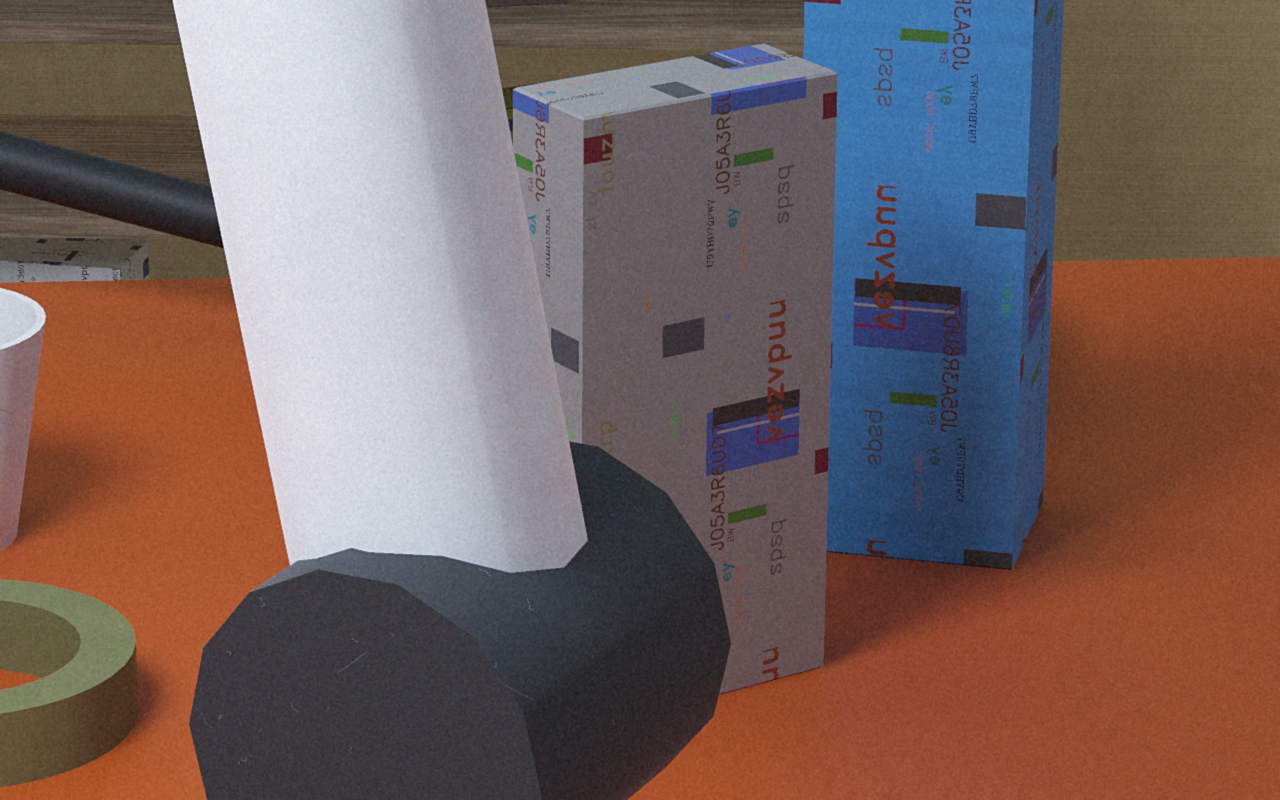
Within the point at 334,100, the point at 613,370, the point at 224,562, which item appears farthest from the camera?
the point at 224,562

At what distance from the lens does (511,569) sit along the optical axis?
1.025 metres

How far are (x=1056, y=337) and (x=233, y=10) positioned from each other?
83.1cm

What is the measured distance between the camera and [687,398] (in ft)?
4.650

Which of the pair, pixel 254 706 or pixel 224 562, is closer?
pixel 254 706

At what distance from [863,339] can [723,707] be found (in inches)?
6.18

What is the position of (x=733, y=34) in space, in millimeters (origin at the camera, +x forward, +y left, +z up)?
(3117, -63, 245)

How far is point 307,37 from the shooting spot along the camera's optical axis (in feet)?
3.251

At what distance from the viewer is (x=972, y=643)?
1.501 meters

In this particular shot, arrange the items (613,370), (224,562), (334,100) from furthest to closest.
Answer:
(224,562) → (613,370) → (334,100)

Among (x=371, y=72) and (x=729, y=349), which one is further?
(x=729, y=349)

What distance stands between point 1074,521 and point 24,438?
360 millimetres

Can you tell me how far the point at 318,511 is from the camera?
102.6 centimetres

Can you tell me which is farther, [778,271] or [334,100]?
[778,271]

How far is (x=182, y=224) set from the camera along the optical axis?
5.773 ft

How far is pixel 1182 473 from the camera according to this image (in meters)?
1.648

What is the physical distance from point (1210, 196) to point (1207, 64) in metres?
0.123

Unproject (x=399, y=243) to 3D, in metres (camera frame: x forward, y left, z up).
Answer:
(1.003, 0.052, 0.034)

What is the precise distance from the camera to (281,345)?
101.7 centimetres

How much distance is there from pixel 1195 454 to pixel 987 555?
0.454ft

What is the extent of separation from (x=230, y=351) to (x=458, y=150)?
765mm

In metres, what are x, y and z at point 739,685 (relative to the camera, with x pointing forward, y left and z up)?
(1.463, -0.031, -0.090)

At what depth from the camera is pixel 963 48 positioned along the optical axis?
4.933 ft
